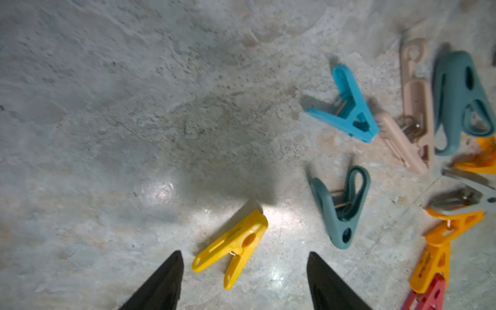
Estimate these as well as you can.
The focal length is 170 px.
<question>Is the target, the teal clothespin at x=341, y=215, left or right of where the fingers are?</question>
<answer>right</answer>
<question>Starting from the current fingertip position, how should the arm move in the gripper frame to reach the blue pin at x=354, y=121? In centimetres, please.</question>
<answer>6.9 cm right, then 5.7 cm up, then 4.6 cm forward</answer>
<question>What's the camera's distance to the yellow pin at x=238, y=242? In centimetres, please.</question>
<answer>approx. 10.8 cm</answer>
<question>What is the forward (approach-axis) distance from the jaw tips to the teal clothespin at x=341, y=215? In centimetres, please.</question>
<answer>approx. 2.7 cm</answer>
<question>In the left-right direction, how far is the yellow pin at x=238, y=242 from the fingers? In centimetres, please.</question>
<answer>0.4 cm left</answer>
